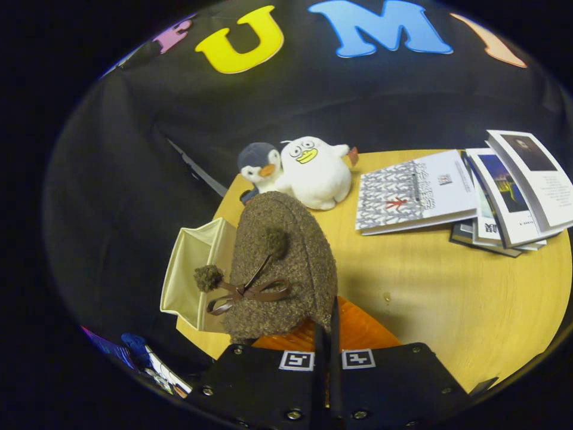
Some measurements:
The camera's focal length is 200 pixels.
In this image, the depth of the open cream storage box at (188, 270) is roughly 18.6 inches.
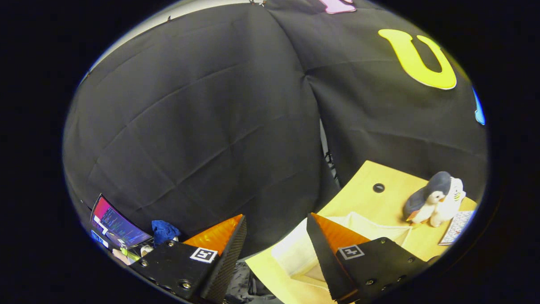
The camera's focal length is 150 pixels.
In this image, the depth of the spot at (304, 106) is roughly 29.8 inches.
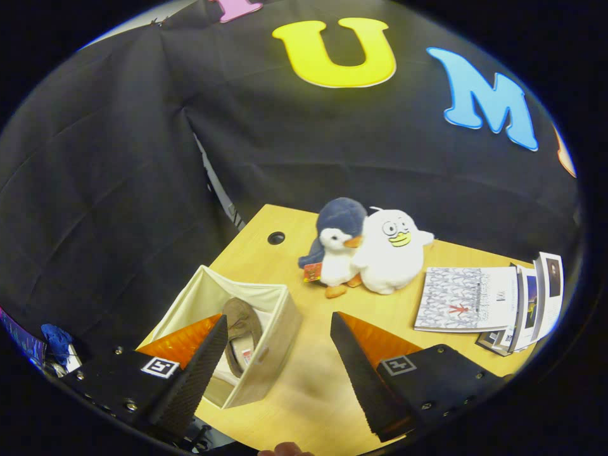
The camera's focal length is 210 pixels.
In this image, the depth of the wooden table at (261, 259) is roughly 23.4 inches.
